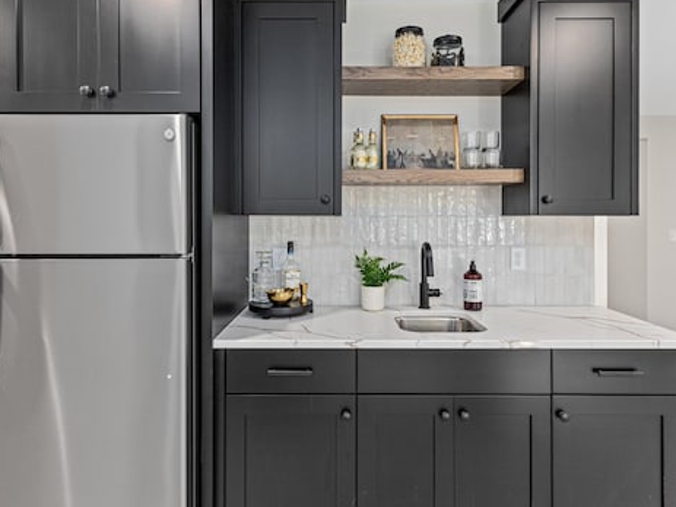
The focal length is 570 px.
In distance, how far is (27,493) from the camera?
180cm

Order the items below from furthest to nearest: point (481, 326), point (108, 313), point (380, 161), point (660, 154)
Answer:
point (660, 154)
point (380, 161)
point (481, 326)
point (108, 313)

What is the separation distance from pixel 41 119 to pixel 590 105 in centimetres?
213

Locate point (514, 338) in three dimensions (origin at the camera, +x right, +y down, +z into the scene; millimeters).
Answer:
(620, 299, 2027)

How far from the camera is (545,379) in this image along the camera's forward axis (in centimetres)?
202

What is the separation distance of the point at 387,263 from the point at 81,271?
1.51 metres

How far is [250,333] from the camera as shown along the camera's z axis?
81.8 inches

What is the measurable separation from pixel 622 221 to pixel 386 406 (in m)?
5.17

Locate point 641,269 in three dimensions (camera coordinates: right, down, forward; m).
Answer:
(3.22, 0.17, 6.18)

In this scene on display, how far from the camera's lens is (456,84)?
2.62 m

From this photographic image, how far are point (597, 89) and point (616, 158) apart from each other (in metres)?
0.30

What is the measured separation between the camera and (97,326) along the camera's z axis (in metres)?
1.80

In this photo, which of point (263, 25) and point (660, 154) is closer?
point (263, 25)

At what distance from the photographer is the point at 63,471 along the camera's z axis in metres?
1.80

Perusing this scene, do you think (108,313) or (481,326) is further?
(481,326)

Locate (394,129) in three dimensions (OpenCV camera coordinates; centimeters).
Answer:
(28, -61, 282)

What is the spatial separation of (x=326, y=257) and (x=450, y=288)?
2.08 feet

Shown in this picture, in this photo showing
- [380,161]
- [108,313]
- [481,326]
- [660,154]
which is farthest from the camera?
[660,154]

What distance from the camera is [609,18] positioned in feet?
8.02

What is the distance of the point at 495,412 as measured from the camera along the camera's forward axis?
6.63 ft

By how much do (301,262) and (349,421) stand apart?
101cm

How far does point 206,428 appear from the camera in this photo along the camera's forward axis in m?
1.93
